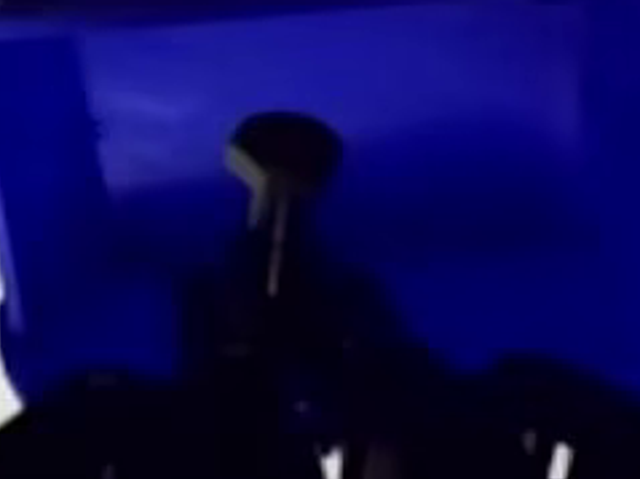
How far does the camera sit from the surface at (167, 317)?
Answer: 263 millimeters
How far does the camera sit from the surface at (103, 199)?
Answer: 277 millimeters
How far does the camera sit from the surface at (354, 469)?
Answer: 146 millimeters
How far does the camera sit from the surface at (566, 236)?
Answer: 282 millimeters
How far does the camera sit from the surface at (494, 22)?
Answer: 264 millimeters
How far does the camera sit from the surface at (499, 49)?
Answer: 268 millimeters
